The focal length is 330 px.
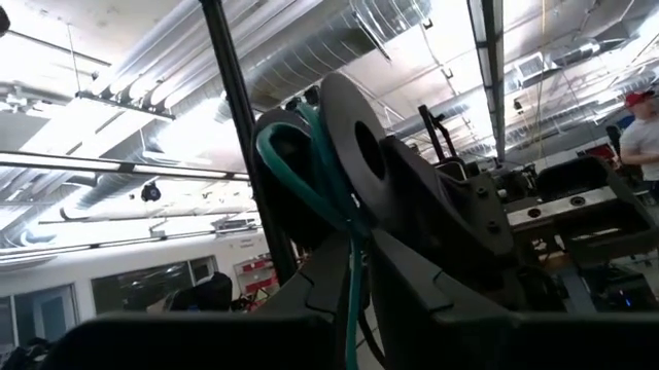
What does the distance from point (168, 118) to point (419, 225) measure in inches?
121.86

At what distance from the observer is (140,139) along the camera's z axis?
123.72 inches

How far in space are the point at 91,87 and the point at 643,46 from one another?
621.8 centimetres

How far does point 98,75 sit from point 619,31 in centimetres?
573.5

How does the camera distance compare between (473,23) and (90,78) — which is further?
(90,78)

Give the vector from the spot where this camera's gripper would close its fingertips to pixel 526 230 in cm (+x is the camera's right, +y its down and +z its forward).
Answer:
(9.2, 0.6, 6.2)

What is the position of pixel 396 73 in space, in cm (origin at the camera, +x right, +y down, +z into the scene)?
(79.7, -126.9, 386.0)

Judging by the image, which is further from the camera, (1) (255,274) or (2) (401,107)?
(1) (255,274)

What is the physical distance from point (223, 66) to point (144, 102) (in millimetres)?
2401

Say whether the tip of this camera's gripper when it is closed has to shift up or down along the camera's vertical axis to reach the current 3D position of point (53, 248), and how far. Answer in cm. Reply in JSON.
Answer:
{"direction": "down", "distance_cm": 84.1}

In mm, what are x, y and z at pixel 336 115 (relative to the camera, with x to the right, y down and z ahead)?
(3, -24, 120)

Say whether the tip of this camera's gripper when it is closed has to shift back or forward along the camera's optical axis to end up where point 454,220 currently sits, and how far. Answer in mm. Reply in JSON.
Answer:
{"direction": "forward", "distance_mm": 43}

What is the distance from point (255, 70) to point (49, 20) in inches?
52.99

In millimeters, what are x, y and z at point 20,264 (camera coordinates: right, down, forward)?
(-4039, 1079, 4327)

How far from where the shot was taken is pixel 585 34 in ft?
13.28

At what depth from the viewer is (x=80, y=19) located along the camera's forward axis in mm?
2207

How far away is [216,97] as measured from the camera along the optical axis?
274.2 cm

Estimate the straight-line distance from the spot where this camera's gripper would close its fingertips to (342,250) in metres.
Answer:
0.03

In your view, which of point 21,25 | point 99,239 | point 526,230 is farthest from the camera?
point 99,239

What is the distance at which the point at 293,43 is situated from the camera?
251.1 cm

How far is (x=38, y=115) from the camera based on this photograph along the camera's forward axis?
99.92 inches

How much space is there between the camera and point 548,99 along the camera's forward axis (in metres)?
4.84

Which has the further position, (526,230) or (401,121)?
(401,121)

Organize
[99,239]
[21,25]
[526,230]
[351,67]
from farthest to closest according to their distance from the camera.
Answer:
[99,239]
[351,67]
[21,25]
[526,230]

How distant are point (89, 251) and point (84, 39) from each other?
12.174 feet

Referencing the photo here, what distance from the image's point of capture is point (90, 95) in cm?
239.2

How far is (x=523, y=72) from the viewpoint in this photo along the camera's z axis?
438.2 cm
